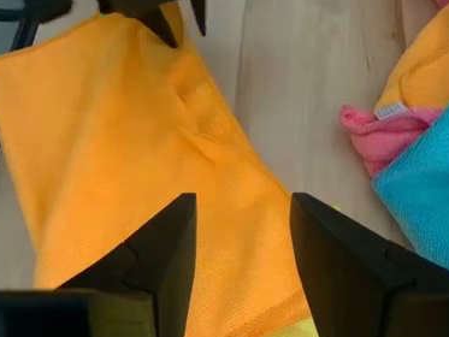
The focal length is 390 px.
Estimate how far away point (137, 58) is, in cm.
33.4
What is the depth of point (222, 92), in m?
0.33
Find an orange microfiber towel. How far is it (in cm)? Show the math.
Location: (123, 137)
Opposite edges: (26, 221), (259, 160)
Size in the image = sqrt((259 - 26)^2 + (221 - 160)^2) = 241 px
True size ≈ 18.0 cm
Distance = focal length * true size / size in the image = 390 * 18.0 / 241 = 29.1 cm
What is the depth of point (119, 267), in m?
0.06
